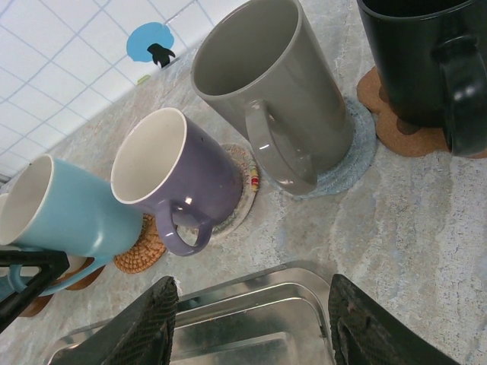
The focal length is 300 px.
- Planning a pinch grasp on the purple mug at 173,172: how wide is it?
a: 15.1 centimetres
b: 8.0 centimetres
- b: 8.0 centimetres
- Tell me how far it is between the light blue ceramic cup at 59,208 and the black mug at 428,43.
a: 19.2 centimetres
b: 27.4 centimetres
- b: 27.4 centimetres
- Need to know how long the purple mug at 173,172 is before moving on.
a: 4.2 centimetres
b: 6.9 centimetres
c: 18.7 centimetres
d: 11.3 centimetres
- d: 11.3 centimetres
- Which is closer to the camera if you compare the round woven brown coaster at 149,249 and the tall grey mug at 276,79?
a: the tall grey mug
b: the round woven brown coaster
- a: the tall grey mug
